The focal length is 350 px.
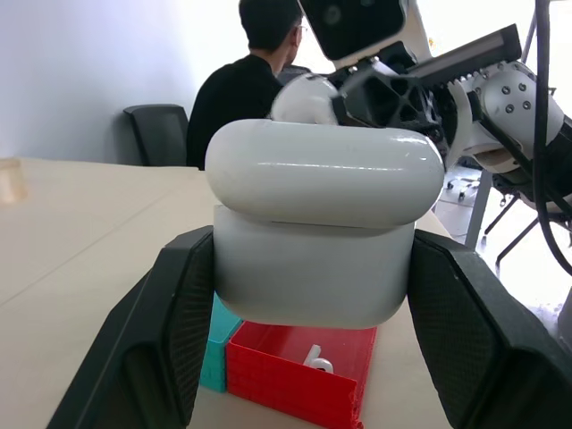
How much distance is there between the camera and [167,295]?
0.066 meters

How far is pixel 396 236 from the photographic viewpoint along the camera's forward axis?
0.085 metres

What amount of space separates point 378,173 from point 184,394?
59 mm

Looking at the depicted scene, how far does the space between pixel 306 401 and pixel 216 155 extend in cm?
18.3

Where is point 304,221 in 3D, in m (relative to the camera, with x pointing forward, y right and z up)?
(0.081, 0.004, -0.001)

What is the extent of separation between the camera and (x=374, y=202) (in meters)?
0.076

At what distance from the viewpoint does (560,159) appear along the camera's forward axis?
0.739 feet

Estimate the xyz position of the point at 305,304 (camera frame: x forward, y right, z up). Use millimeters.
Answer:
(88, 5, -22)

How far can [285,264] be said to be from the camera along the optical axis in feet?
0.281

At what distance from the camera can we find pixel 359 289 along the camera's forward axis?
8.6 cm

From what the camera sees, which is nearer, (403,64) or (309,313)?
(309,313)

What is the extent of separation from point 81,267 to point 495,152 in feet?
1.341

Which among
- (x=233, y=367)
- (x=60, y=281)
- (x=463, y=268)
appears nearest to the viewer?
(x=463, y=268)

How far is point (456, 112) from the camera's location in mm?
170

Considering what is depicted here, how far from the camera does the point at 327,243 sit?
8.4 centimetres

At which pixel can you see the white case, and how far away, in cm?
[322,232], 8.4 cm

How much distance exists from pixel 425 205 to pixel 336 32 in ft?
0.400

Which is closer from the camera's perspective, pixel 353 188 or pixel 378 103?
pixel 353 188
